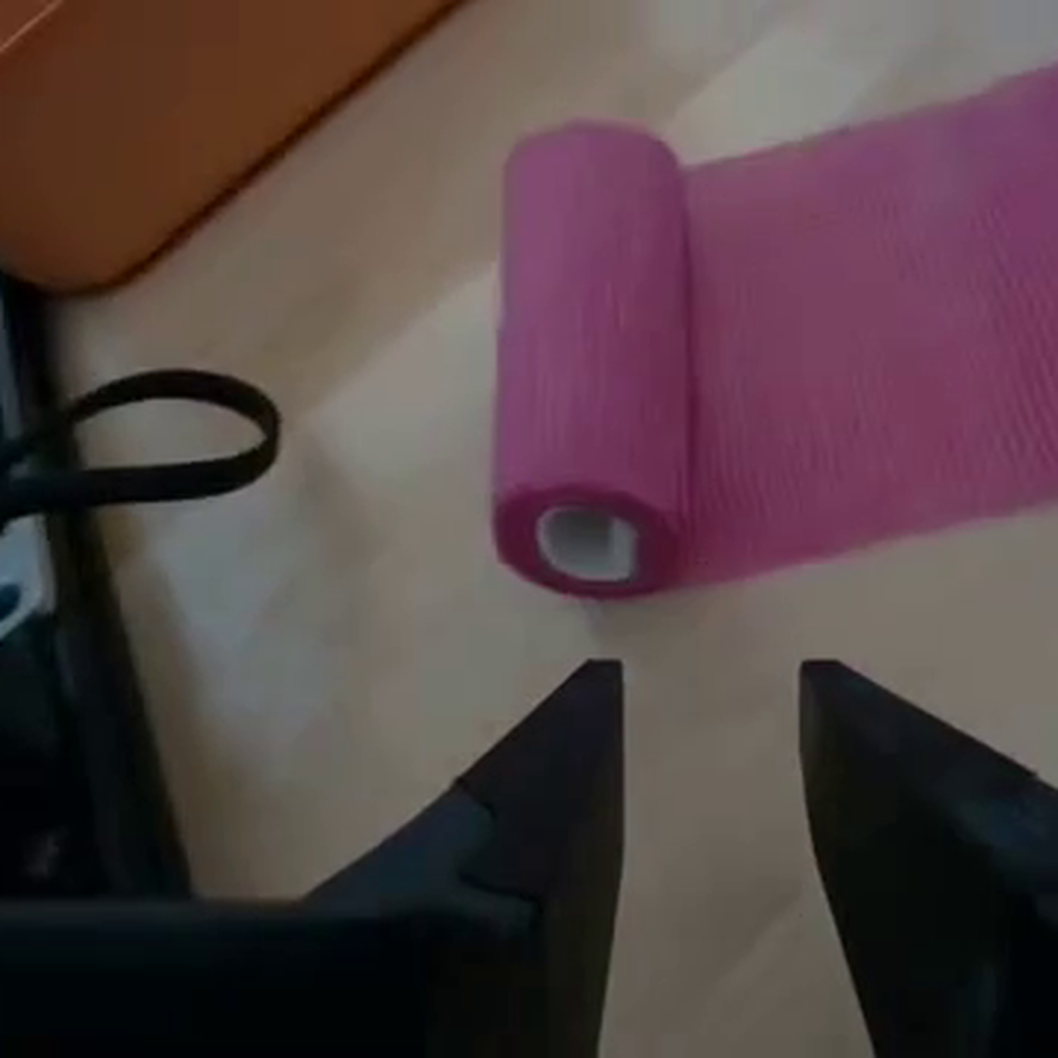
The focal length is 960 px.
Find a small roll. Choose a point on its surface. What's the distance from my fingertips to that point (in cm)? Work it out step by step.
Where the fingertips would meet: at (708, 703), depth ≈ 11.0 cm
Small roll: at (598, 351), depth ≈ 17.7 cm
Ahead = object depth − fingertip depth = 17.7 − 11.0 = 6.7 cm
Right of the fingertips ≈ -1.4 cm
Down from the fingertips ≈ -5.4 cm
Straight-line distance = √(ahead² + right² + down²) = √(6.7² + (-1.4)² + (-5.4)²) = 8.7 cm
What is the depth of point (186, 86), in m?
0.293
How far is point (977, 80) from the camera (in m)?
0.215
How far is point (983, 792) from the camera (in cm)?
7.2
